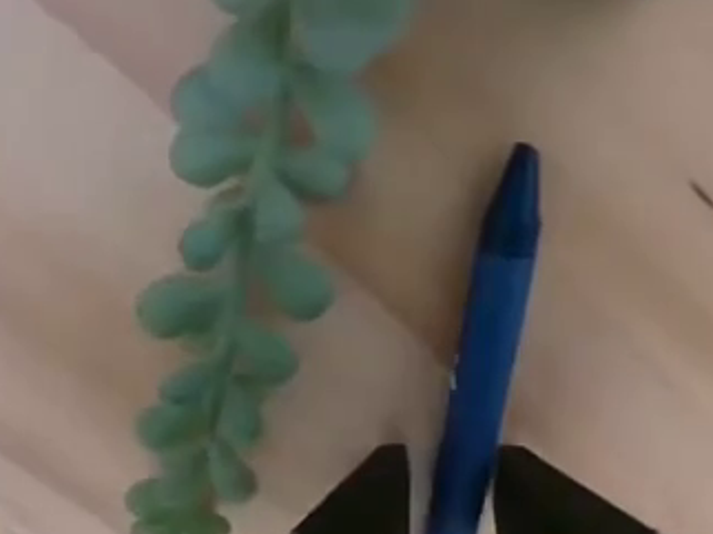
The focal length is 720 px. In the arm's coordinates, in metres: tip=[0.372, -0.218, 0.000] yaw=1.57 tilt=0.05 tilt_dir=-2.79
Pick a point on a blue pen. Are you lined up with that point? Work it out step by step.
Blue pen: pixel (479, 368)
Where the gripper would land: (459, 471)
Error right in the picture ≈ 0.001 m
Error up in the picture ≈ 0.019 m
Picture right, in the arm's axes = (cos(yaw), sin(yaw)) = (cos(1.57), sin(1.57)) = (0.001, 1.000)
Picture up, in the arm's axes = (-sin(yaw), cos(yaw)) = (-1.000, 0.001)
Move = error right * picture right + error up * picture up = 0.001 * (0.001, 1.000) + 0.019 * (-1.000, 0.001) = (-0.019, 0.001) m
Target = tip + move = (0.372, -0.218) + (-0.019, 0.001) = (0.353, -0.217) m
Distance to move = sqrt((-0.019)^2 + 0.001^2) = 0.019 m
Lined up (within 0.02 m)? 0.019 < 0.02, so yes
